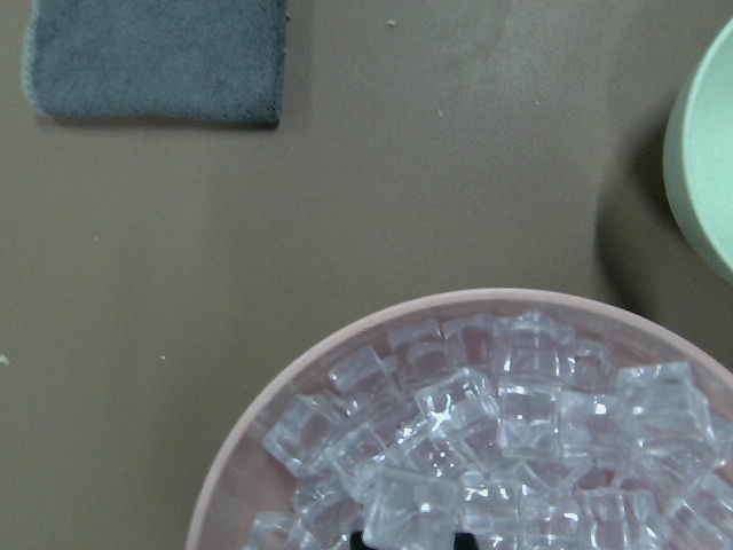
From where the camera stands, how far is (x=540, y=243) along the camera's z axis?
10.08 inches

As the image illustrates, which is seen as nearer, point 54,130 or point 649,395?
point 649,395

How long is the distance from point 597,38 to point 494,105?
2.31 inches

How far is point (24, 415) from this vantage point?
0.271m

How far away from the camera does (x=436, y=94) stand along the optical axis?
259 mm

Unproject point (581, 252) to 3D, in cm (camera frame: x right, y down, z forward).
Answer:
(10.3, -1.0, 25.5)

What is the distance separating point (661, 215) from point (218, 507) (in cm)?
23.0

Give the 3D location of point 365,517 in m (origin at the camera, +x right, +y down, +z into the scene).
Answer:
(-0.001, 0.083, 0.181)

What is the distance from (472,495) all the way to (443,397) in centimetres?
4.0

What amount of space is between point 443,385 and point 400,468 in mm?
35

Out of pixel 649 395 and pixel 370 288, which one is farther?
pixel 370 288

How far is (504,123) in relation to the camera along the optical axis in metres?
0.257

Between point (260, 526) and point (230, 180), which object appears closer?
point (260, 526)

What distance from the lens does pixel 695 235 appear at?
20.8 centimetres

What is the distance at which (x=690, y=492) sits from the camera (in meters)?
0.187

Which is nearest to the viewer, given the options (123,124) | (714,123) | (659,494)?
(659,494)

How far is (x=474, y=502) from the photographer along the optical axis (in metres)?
0.205

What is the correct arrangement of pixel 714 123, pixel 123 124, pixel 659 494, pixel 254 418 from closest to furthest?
pixel 254 418 < pixel 659 494 < pixel 714 123 < pixel 123 124

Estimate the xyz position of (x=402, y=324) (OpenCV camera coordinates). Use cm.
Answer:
(1.2, 1.8, 18.6)

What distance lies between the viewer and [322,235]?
10.32 inches

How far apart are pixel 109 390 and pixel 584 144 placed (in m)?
0.265

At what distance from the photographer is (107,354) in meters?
0.269

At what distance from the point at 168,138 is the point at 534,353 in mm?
202
